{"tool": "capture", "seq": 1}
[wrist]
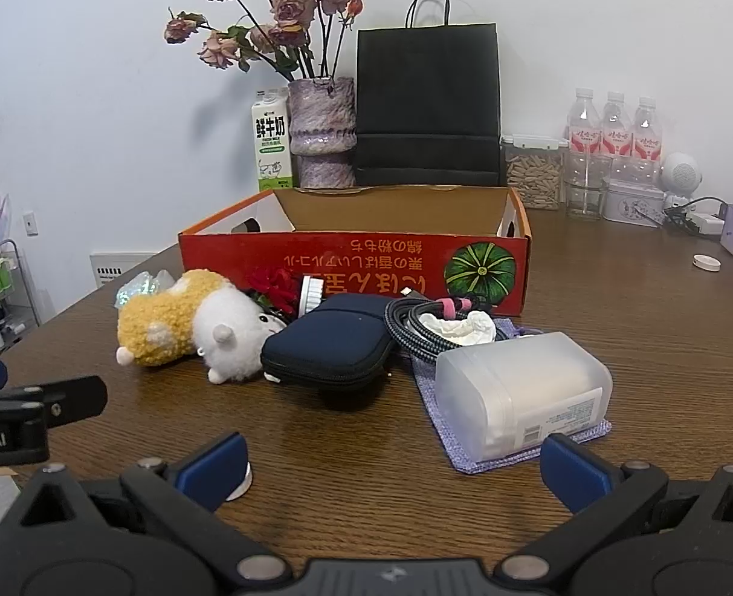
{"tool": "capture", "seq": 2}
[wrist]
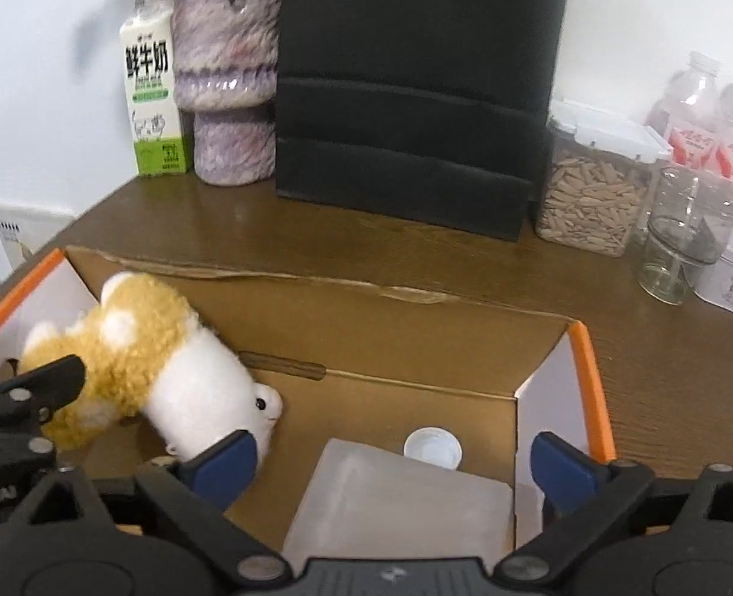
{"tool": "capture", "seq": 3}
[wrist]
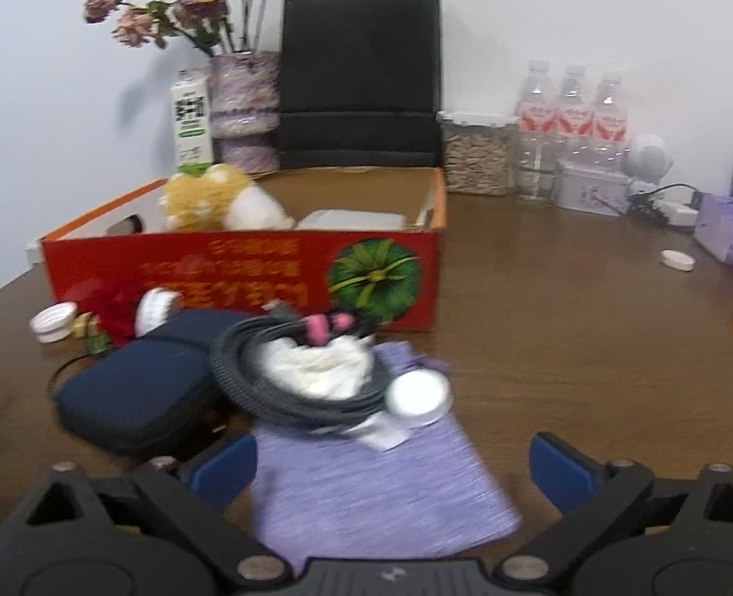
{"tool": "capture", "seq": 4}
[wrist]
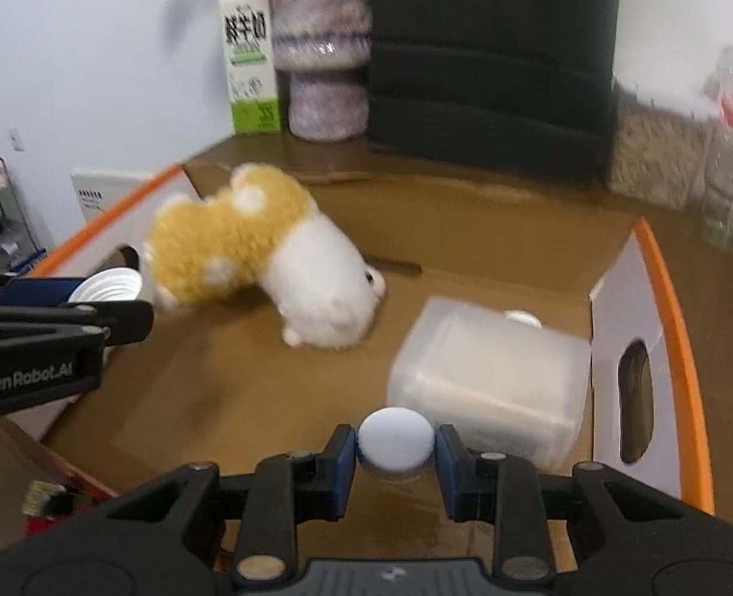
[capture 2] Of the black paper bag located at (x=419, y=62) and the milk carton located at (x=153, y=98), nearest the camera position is the black paper bag.
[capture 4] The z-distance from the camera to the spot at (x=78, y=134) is 94.8 centimeters.
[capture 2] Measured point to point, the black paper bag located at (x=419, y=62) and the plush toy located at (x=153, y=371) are 32.0 centimeters apart.
